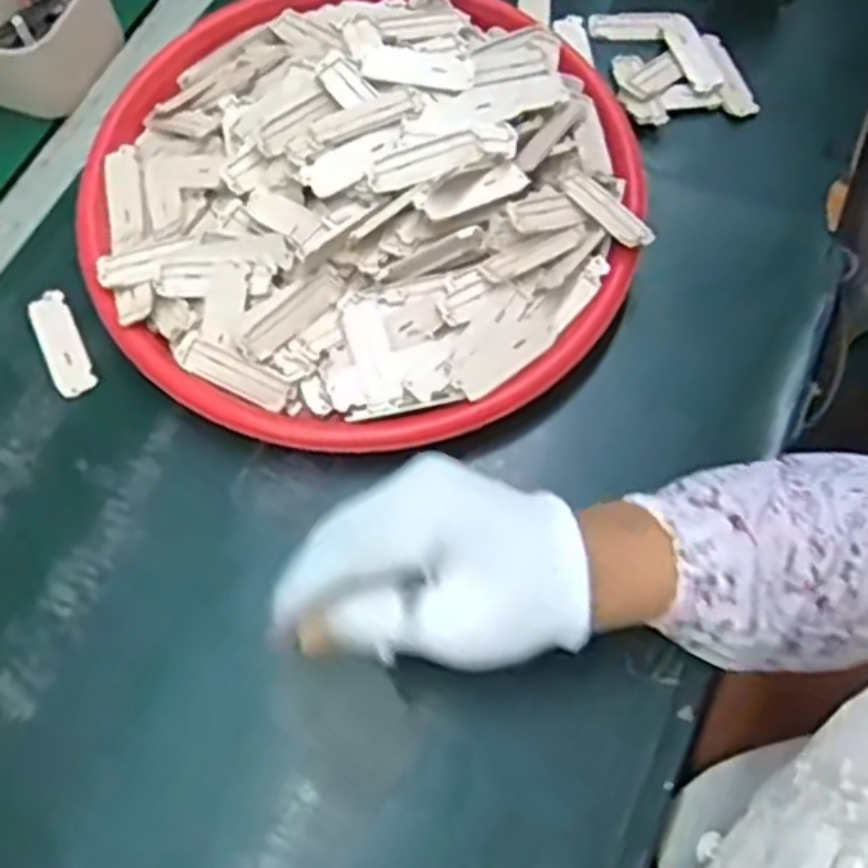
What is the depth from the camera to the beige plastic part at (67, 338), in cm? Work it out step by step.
Edge pixels: (42, 293), (81, 395)
True span parallel to the image plane: about 5.7 cm
Span in pixels = sqrt((81 - 42)^2 + (395 - 293)^2) = 109 px
Focal length: about 940 px
Depth = focal length * true span / span in pixels = 940 * 5.7 / 109 = 49.2 cm
